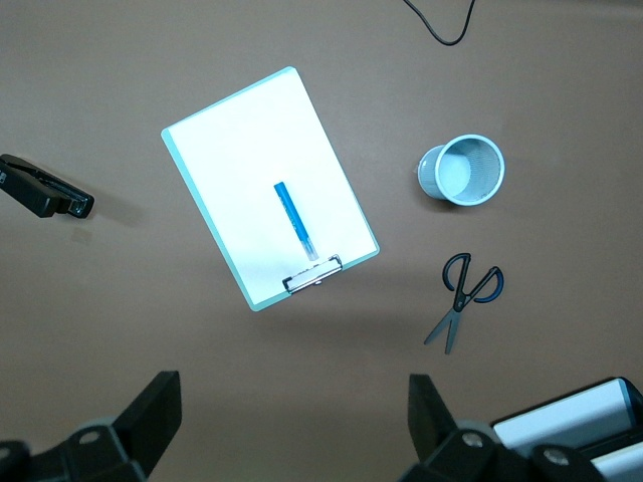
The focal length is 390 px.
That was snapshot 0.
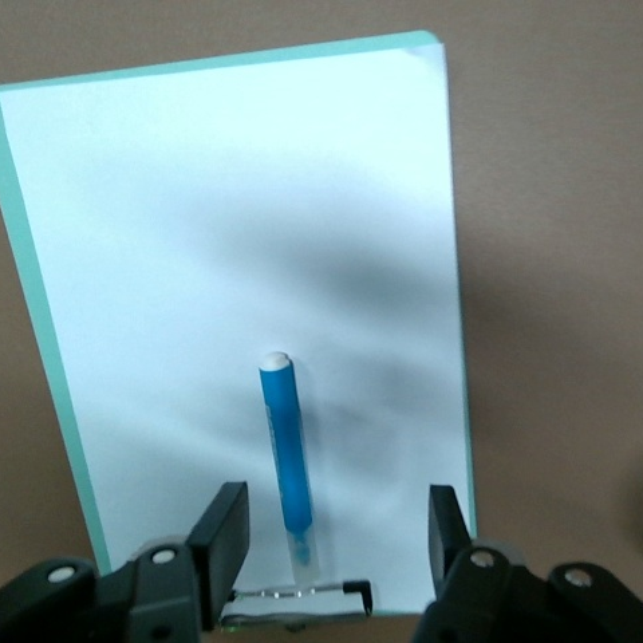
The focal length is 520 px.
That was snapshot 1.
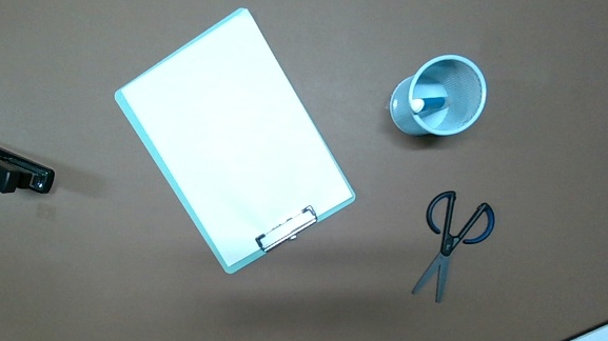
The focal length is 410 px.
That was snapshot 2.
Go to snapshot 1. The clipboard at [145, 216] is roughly 22cm across.
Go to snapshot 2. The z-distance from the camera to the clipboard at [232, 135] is 58cm.
